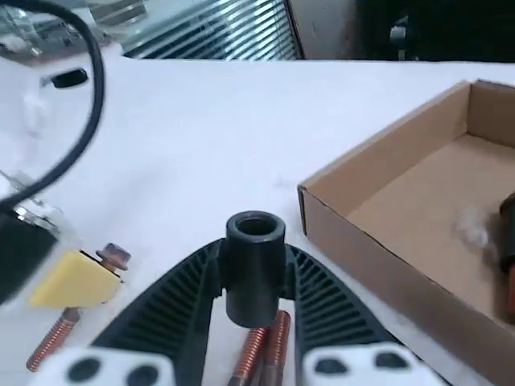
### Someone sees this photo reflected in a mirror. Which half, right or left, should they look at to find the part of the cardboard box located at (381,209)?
left

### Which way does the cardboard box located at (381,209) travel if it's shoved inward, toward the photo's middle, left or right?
left

